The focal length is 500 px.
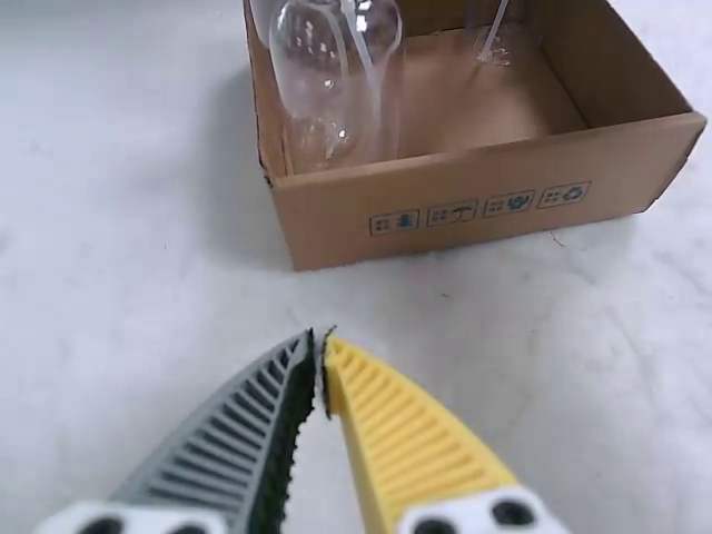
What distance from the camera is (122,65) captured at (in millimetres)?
317

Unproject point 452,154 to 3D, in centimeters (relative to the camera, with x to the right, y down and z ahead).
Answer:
(3.3, -4.0, 17.4)

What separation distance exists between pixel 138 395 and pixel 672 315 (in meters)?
0.201

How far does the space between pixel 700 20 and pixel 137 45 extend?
1.107 ft

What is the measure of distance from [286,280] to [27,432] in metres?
0.110

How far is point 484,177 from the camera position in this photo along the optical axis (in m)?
0.182

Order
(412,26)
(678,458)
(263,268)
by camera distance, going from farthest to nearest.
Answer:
1. (412,26)
2. (263,268)
3. (678,458)

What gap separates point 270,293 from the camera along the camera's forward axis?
0.207 meters

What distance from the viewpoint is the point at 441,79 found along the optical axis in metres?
0.274

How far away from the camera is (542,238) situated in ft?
0.704

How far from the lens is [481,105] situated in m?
0.260

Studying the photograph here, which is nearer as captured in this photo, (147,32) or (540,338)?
(540,338)

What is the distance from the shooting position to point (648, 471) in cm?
15.9

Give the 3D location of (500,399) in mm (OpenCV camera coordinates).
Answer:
(49, 45, 172)

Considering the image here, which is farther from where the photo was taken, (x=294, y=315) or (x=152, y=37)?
(x=152, y=37)

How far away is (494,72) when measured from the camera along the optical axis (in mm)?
273

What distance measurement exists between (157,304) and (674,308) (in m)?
0.204

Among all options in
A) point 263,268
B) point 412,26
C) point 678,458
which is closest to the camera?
point 678,458

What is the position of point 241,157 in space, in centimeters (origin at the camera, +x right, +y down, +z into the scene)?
(-5.9, -5.8, 25.7)

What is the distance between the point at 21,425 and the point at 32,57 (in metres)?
0.266

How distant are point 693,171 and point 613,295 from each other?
3.07 inches

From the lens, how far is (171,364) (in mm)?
193

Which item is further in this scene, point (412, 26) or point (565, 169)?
point (412, 26)
